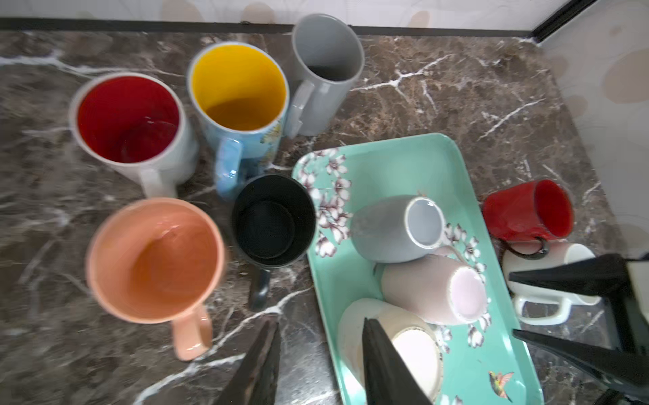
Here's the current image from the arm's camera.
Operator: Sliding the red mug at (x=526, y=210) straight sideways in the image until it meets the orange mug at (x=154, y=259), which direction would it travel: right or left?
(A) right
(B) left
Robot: B
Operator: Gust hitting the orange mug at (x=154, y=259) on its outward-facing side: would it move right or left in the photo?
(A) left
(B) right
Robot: B
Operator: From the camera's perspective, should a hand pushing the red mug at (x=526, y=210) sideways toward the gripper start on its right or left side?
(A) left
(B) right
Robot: B
